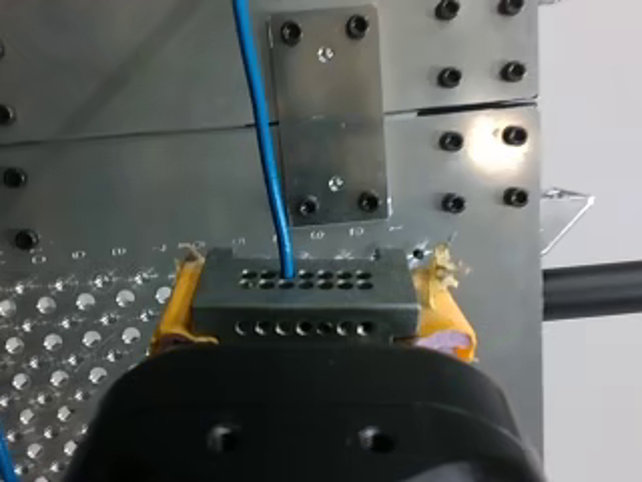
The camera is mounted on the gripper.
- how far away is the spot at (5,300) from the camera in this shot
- 12.1 inches.
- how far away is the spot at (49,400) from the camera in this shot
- 12.5 inches.
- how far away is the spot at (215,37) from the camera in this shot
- 11.6 inches.
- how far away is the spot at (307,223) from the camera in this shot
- 12.2 inches.
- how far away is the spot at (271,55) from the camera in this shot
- 12.0 inches.
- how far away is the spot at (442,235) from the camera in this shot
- 12.8 inches.
